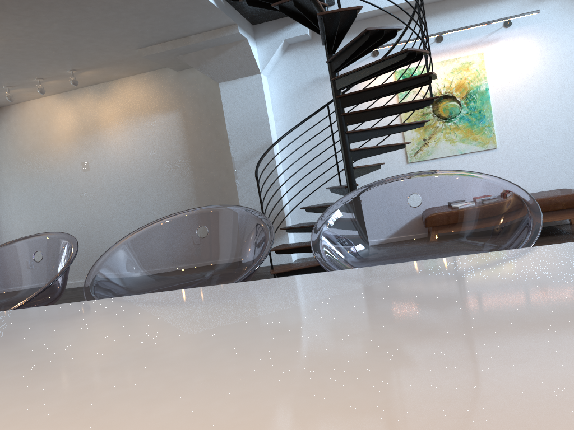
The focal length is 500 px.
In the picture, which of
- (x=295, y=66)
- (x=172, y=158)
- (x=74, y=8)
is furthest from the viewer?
(x=172, y=158)

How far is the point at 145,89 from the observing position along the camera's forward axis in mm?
7248

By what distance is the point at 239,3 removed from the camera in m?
5.67

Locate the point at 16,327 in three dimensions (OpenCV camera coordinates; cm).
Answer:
(-51, 21, 93)

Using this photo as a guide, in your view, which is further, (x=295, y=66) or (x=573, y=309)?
(x=295, y=66)

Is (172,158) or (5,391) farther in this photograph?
(172,158)

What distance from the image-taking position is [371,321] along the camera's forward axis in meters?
0.60

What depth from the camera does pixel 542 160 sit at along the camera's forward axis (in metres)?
6.13

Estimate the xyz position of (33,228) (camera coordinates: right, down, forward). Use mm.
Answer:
(-4043, 210, 7924)

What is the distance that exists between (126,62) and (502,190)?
628 cm

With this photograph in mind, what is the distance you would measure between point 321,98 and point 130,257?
5.53 m

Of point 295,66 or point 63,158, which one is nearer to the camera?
point 295,66

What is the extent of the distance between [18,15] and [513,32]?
5.46 m

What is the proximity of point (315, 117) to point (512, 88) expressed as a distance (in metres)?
2.48

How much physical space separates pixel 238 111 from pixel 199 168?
1.08 meters

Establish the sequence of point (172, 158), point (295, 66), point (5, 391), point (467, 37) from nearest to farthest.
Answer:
point (5, 391)
point (467, 37)
point (295, 66)
point (172, 158)

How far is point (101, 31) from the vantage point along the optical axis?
531 centimetres

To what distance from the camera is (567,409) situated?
0.33m

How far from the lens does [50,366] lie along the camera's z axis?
64 centimetres

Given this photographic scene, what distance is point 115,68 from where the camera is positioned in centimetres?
677

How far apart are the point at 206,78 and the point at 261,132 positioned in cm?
123

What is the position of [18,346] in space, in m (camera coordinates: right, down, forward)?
(-0.42, 0.21, 0.78)

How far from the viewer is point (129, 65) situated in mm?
6747
